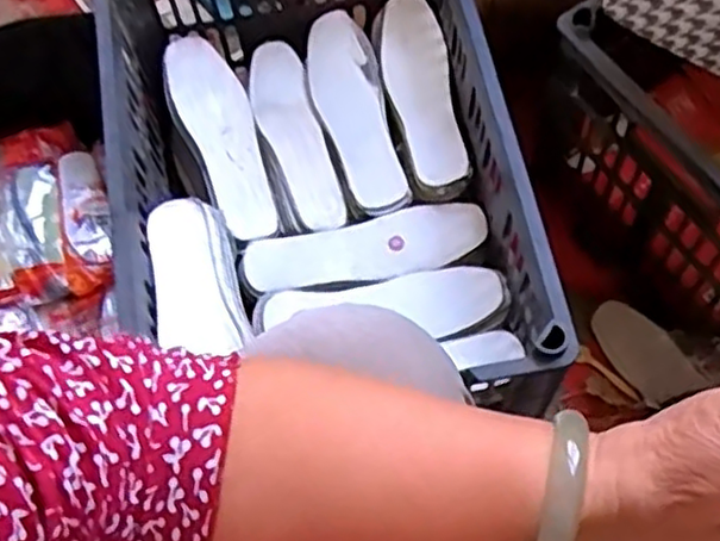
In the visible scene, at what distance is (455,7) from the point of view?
775mm

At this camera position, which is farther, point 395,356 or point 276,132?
point 276,132

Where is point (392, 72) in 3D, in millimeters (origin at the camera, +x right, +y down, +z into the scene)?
(36, -203, 856)

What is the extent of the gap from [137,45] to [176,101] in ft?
0.237

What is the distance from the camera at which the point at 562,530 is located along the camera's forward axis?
28.7 centimetres

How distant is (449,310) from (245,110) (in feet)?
1.016

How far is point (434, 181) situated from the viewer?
782mm

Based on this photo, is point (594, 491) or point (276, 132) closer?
point (594, 491)

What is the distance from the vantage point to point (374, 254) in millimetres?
767

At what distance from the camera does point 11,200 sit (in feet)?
3.185

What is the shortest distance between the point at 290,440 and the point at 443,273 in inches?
18.24

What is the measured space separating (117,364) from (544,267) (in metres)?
0.418

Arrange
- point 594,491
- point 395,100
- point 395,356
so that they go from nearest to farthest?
point 594,491 → point 395,356 → point 395,100

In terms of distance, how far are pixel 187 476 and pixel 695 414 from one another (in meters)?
0.197

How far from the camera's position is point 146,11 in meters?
0.835

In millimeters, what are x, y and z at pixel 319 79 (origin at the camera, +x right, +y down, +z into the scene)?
(-40, -195, 858)

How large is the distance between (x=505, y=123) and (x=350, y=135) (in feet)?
0.571

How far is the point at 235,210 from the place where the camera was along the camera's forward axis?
0.790 meters

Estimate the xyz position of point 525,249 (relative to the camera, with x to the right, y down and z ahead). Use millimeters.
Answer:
(140, -15, 662)

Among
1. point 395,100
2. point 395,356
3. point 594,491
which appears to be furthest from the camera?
point 395,100

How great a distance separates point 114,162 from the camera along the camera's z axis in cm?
68.6

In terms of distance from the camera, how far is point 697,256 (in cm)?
77.2
